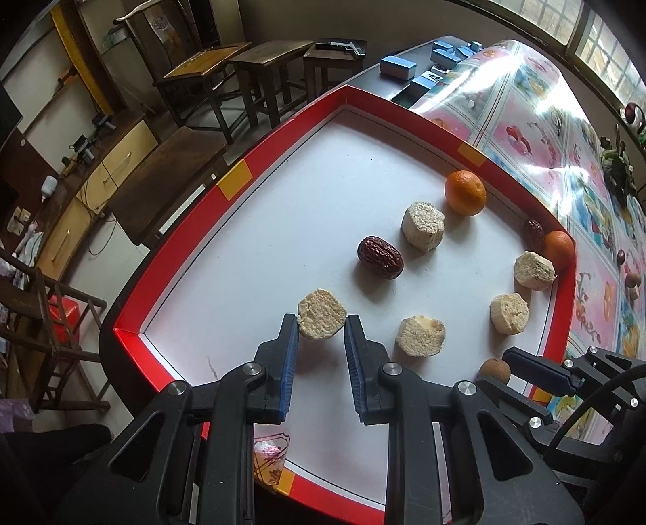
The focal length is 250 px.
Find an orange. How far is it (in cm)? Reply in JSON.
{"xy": [465, 192], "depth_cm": 14.2}
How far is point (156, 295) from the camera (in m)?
0.133
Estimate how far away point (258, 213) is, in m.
0.162
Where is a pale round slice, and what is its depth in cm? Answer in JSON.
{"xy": [321, 316], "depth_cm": 11.8}
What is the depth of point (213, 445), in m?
0.046
